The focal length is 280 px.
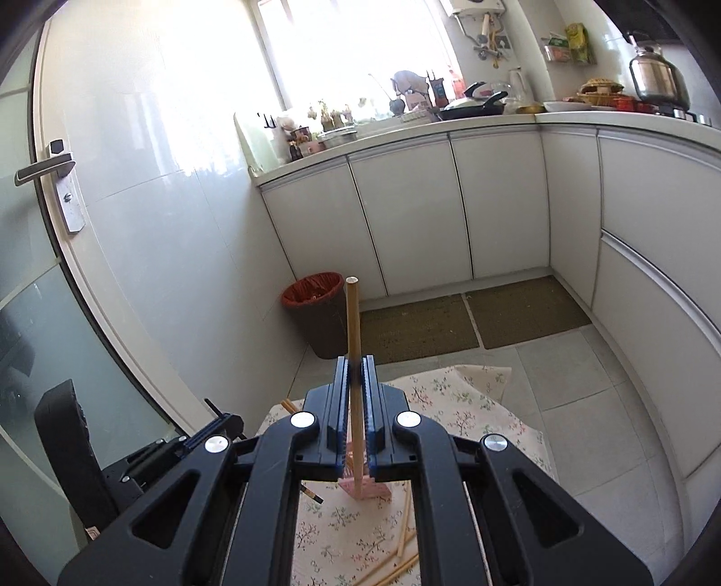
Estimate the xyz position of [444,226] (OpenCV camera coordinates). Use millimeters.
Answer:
(361, -293, 1065)

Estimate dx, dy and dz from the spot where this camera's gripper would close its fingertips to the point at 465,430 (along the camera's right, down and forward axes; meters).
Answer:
(0.204, 0.211, 0.319)

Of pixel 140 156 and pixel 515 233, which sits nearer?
pixel 140 156

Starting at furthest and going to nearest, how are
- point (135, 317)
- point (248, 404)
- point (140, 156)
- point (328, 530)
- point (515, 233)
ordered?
point (515, 233) > point (248, 404) > point (140, 156) > point (135, 317) > point (328, 530)

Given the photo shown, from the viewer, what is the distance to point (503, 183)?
0.925 meters

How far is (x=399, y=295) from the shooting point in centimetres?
128.4

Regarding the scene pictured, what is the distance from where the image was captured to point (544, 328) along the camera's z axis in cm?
89.0

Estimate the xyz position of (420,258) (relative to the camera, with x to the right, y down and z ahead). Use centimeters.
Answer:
(27.6, -16.8, 116.2)

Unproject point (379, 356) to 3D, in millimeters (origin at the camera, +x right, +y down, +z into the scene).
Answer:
(95, 230, 1075)

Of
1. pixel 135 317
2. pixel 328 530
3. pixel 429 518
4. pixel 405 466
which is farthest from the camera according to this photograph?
pixel 135 317

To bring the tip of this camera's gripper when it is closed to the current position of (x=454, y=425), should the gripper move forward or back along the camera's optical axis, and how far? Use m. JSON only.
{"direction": "forward", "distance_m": 0.336}

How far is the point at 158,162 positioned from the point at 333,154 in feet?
2.080

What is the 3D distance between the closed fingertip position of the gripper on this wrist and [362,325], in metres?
1.156

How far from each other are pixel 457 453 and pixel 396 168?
1.057 meters

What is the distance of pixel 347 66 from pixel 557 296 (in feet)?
5.564

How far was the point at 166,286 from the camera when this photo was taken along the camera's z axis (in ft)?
1.889

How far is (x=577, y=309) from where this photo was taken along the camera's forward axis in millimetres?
894

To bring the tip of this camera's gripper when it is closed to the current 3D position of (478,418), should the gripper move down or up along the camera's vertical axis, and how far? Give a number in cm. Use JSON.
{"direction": "down", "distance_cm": 19.2}

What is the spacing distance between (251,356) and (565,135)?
4.341ft

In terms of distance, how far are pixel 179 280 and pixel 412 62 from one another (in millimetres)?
1650

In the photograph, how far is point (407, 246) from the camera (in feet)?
3.729

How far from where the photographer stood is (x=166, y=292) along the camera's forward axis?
0.578 metres

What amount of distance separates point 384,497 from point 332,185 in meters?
1.031

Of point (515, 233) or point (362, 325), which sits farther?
point (362, 325)

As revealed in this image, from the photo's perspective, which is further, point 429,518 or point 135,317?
point 135,317

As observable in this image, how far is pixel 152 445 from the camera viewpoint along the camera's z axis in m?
0.156

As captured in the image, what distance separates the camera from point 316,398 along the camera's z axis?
0.092 m
